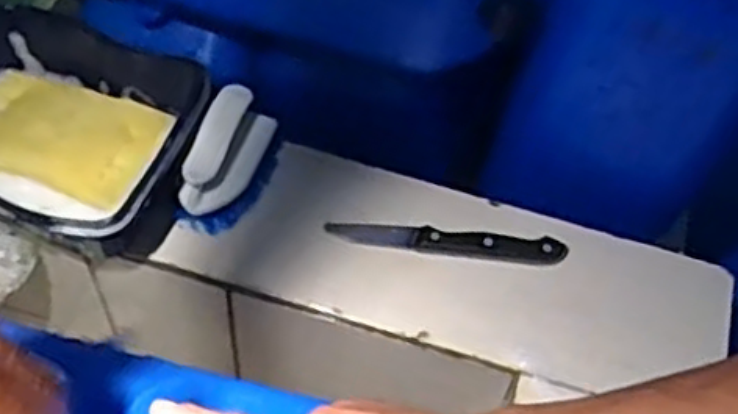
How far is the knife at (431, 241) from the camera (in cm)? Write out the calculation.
Edges: (325, 230), (569, 251)
Physical span parallel to the image plane ≈ 18.5 cm
Apparent span = √((569 − 325)² + (251 − 230)²) = 245 px
Focal length ≈ 940 px
Depth = focal length × physical span ÷ apparent span = 940 × 18.5 ÷ 245 = 71.0 cm
